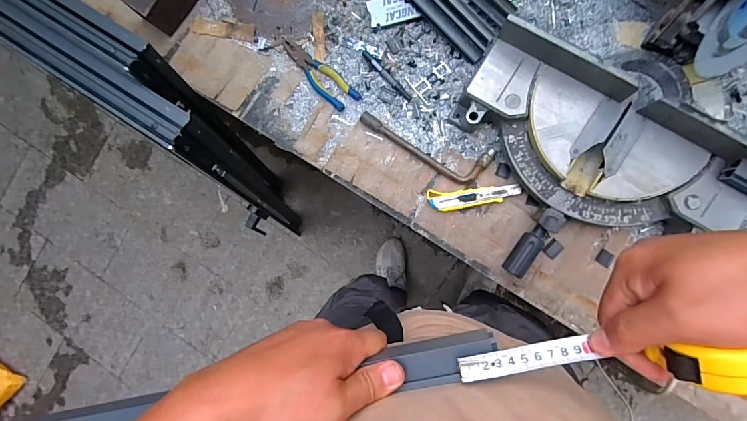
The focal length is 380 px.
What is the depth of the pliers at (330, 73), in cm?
75.6
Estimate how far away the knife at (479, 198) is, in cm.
70.6
